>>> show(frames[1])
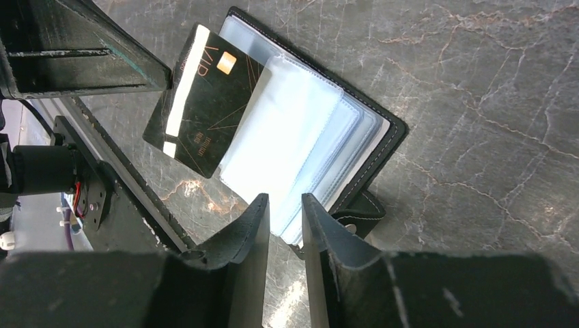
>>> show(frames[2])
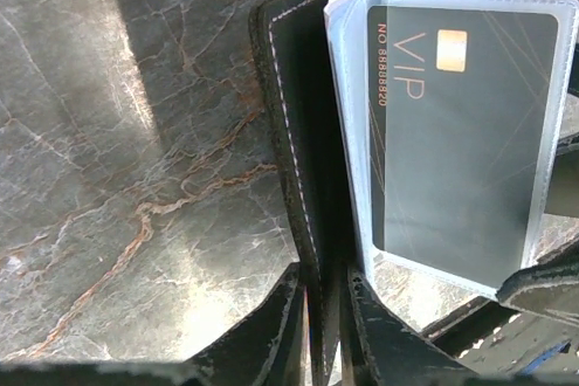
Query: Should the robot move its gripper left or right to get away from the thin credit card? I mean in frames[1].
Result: Right
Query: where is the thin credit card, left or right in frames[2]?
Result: Right
